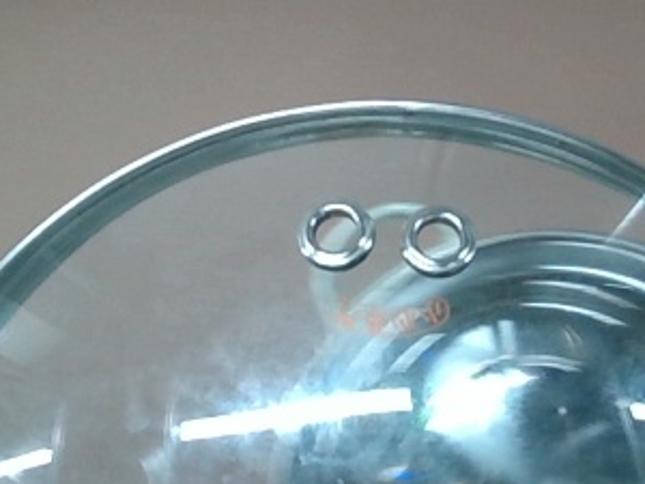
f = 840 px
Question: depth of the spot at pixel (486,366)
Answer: 6.7 inches

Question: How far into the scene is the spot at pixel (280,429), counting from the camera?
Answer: 6.8 inches

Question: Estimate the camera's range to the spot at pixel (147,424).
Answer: 7.1 inches

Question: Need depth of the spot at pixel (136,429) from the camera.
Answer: 7.1 inches

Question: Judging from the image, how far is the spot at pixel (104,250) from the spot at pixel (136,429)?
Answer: 1.5 inches

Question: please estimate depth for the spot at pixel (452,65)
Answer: 19.9 inches

